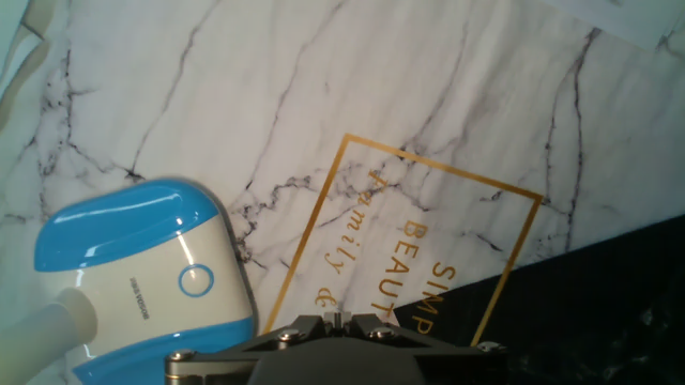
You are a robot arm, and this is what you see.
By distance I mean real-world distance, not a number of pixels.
est. distance the spot at <622, 201> to the spot at <651, 28>	14.2 cm
the spot at <108, 356> depth value	39.3 cm
measured depth of the spot at <622, 201>	40.5 cm
line length the spot at <371, 56> to the spot at <411, 144>	8.0 cm
the spot at <179, 117> camera depth	40.5 cm
